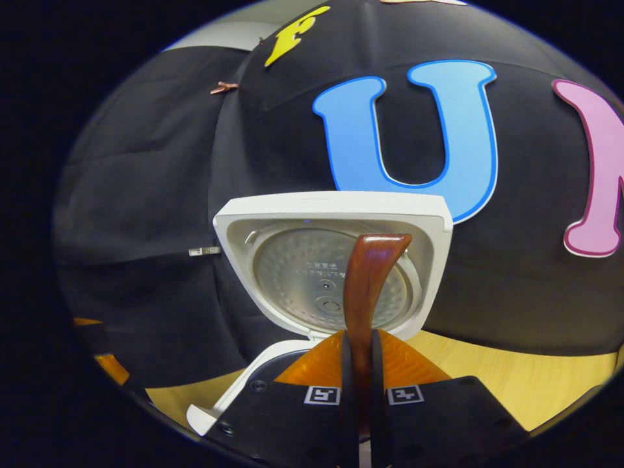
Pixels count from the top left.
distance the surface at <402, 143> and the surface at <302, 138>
0.221 metres

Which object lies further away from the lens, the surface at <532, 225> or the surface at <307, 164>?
the surface at <307, 164>

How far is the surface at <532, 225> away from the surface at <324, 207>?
0.278 metres

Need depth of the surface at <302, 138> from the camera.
0.398 metres

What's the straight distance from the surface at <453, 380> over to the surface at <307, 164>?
0.442 metres

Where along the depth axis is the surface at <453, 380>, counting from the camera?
0.049 metres

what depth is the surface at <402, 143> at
0.257 metres

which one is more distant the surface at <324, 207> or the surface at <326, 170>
the surface at <326, 170>

